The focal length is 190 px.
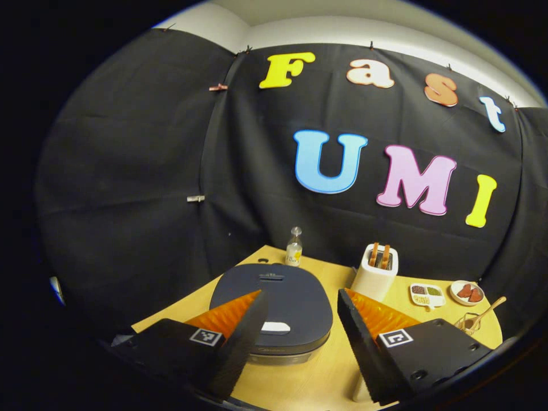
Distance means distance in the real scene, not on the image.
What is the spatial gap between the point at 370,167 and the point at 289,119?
464 millimetres

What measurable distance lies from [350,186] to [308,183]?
190 millimetres

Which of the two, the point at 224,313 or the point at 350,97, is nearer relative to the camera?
the point at 224,313

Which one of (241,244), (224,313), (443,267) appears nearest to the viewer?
(224,313)

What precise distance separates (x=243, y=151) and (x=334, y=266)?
2.539 ft

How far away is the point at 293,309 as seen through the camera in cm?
28.7

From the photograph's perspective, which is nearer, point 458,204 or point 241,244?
point 458,204

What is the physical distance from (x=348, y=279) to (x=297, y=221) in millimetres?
393

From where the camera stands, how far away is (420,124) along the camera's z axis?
0.546m

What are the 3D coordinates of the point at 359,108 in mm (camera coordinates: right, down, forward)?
(358, -505, 661)

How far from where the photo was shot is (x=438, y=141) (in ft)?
1.711

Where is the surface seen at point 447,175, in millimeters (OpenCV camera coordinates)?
(750, -162, 530)

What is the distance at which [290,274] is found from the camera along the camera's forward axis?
407 mm

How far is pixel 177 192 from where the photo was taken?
0.850m

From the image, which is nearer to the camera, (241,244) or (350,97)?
(350,97)

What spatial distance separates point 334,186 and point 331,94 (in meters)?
0.515

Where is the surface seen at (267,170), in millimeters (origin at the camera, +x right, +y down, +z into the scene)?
(-36, -194, 894)

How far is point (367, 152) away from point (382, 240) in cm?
46.0

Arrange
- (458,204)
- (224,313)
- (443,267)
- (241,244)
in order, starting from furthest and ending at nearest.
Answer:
(241,244)
(443,267)
(458,204)
(224,313)

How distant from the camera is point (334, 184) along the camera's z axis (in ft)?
2.564

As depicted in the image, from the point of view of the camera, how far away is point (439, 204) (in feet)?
1.878

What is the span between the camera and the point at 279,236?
0.930 meters

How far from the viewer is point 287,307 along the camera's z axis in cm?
29.2
